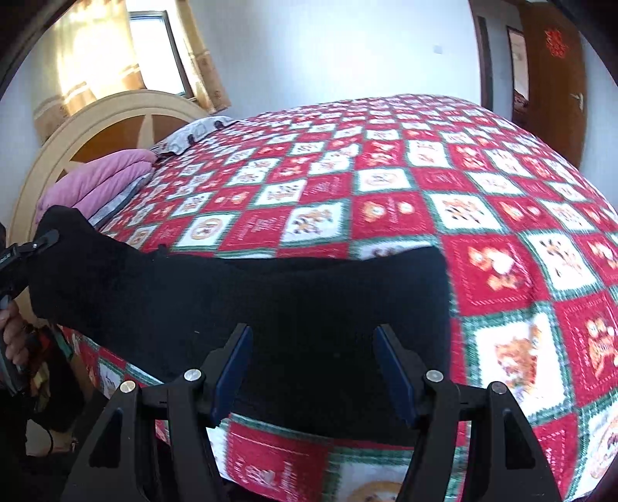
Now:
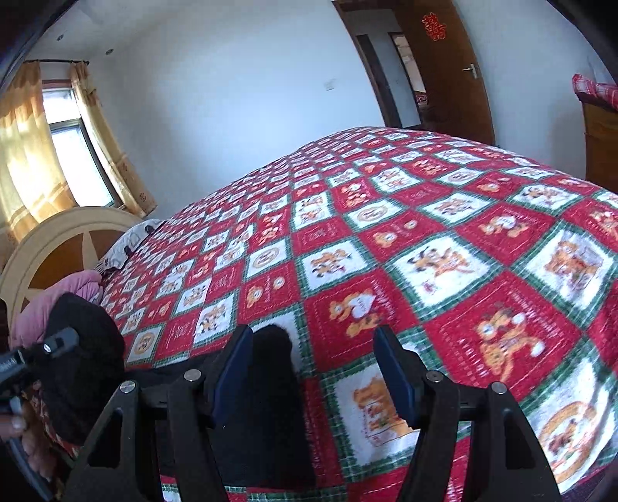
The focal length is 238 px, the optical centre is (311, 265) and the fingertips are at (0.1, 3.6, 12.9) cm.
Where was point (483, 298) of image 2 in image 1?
[592, 303]
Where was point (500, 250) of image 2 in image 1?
[603, 272]
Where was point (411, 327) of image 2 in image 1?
[546, 300]
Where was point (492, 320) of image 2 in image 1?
[596, 323]
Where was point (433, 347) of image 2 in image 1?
[558, 326]
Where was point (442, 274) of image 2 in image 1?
[566, 266]
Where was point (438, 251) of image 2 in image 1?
[562, 246]
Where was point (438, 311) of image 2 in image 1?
[563, 297]
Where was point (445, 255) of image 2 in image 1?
[567, 252]
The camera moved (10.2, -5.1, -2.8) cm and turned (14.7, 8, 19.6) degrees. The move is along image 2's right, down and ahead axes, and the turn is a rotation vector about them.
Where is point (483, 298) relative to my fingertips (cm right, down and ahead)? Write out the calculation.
Same point in image 1: (592, 303)
Lens distortion: too large to triangulate
Depth ≈ 15.3 cm
Right of the camera ≈ 13.9 cm
Down from the camera ≈ 2.7 cm
Offset = (right, down, depth) - fingertips = (13.9, 2.7, 15.3) - (0.1, 3.6, 12.9) = (13.8, -0.9, 2.4) cm
Would the fingertips close on that exact spot? no
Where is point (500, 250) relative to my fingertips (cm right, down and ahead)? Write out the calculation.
Same point in image 1: (603, 272)
Lens distortion: too large to triangulate
Depth ≈ 17.4 cm
Right of the camera ≈ 18.1 cm
Down from the camera ≈ -1.4 cm
Offset = (right, down, depth) - fingertips = (18.1, -1.4, 17.4) - (0.1, 3.6, 12.9) = (18.0, -5.0, 4.5) cm
Would the fingertips close on that exact spot? no
